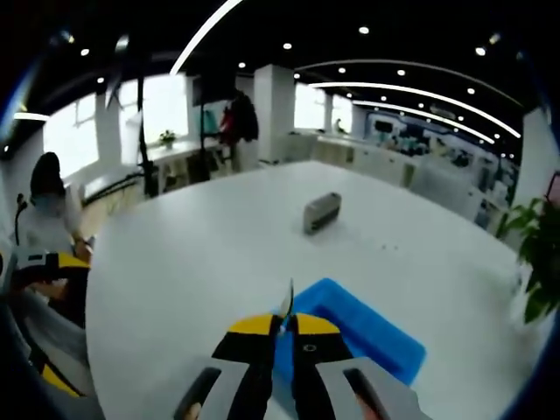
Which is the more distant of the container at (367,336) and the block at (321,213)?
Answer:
the block
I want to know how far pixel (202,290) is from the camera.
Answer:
approx. 264 millimetres
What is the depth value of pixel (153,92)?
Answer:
approx. 2440 millimetres
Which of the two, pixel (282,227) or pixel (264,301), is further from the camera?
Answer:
pixel (282,227)
